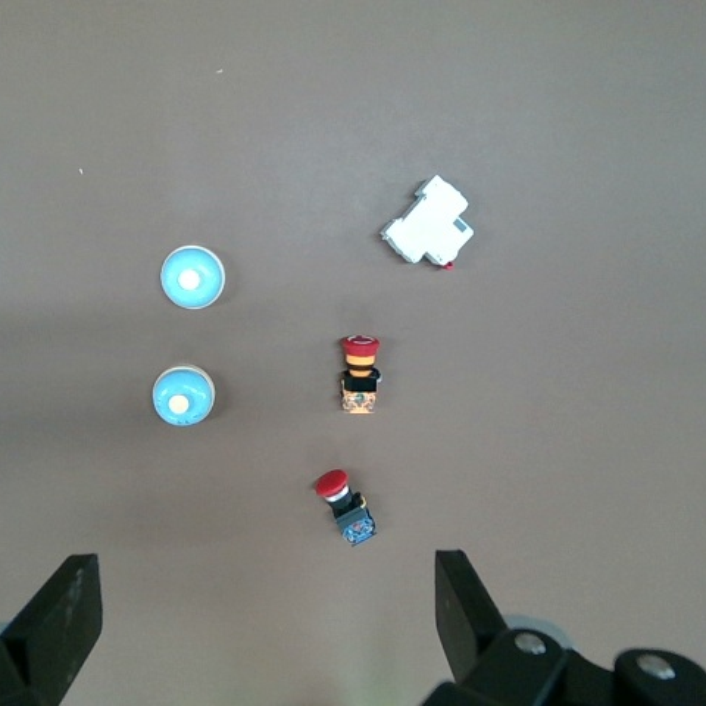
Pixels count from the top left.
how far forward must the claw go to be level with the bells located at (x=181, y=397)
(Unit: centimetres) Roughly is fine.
41 cm.
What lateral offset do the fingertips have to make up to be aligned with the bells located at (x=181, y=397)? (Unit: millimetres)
Left: 109 mm.
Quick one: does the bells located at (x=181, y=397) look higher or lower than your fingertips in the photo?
Higher.
